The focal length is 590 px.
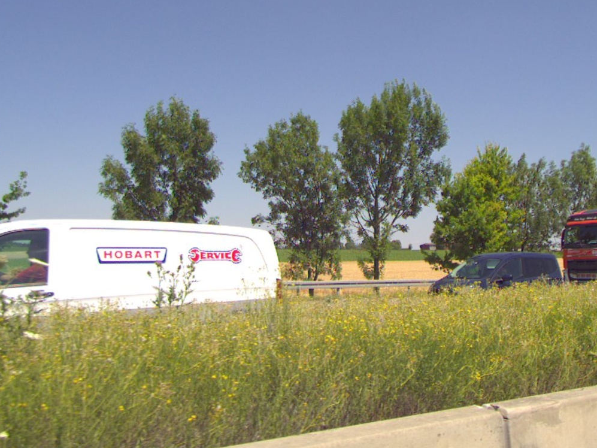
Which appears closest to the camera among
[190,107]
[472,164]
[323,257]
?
[323,257]

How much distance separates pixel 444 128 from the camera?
31.4 metres

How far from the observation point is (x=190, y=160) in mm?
24398

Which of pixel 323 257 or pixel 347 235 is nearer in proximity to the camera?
pixel 323 257

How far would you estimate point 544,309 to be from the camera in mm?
4023

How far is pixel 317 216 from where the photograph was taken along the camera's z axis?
93.9 ft

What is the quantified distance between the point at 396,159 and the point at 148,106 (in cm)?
1321

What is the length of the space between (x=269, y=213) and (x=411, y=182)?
741 cm

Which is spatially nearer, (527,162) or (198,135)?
(198,135)

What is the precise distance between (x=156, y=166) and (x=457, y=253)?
59.0 feet

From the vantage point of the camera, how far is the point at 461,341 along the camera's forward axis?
2.98 m

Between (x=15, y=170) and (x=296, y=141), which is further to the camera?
(x=296, y=141)

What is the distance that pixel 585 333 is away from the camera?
166 inches

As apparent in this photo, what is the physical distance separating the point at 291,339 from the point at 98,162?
23.4m

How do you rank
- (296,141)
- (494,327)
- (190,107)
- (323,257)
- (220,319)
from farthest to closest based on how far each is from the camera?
(296,141) > (190,107) > (323,257) > (220,319) > (494,327)

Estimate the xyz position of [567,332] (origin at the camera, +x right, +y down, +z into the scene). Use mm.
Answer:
(1717, 667, 3722)

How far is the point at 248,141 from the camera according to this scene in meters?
29.3

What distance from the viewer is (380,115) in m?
29.0

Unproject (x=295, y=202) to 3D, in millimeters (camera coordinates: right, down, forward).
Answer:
(-133, -999, 28730)

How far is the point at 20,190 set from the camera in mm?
21988

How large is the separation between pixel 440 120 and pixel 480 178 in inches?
182

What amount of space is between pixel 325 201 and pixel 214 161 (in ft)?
19.4

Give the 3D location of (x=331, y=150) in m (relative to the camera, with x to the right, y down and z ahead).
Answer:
(1.65, -3.53, 29.41)
